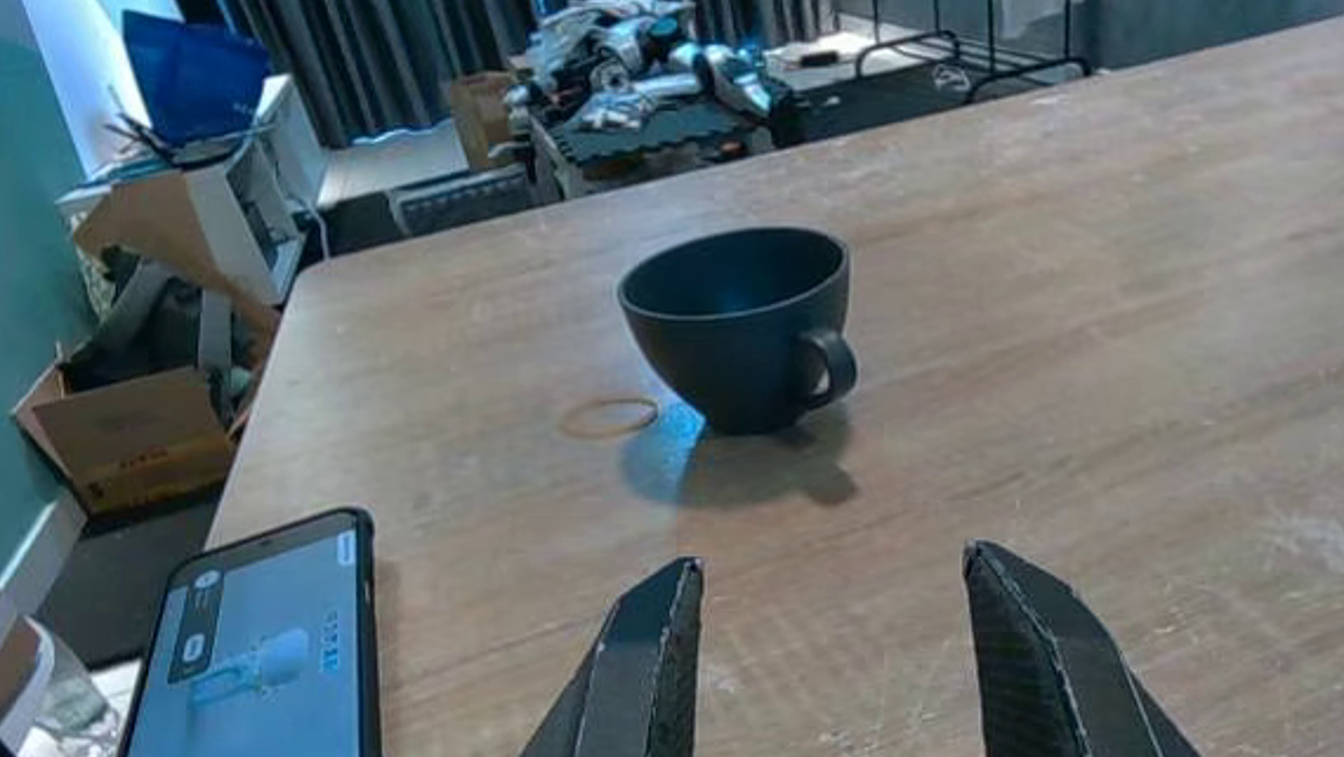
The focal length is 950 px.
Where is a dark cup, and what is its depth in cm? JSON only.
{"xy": [732, 326], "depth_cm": 35.2}
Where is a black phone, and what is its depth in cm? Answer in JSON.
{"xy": [234, 711], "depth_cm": 28.8}
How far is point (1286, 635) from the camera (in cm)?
26.6
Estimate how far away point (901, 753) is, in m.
0.254
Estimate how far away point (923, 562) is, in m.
0.317
